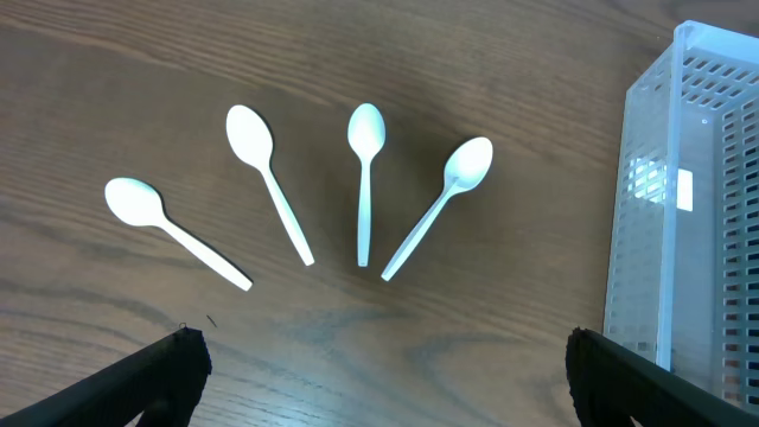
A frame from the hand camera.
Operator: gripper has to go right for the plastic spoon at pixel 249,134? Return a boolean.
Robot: false
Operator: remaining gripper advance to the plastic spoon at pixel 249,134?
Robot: It's 29.0 cm.
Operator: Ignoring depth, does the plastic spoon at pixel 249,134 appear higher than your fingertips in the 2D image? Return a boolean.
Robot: True.
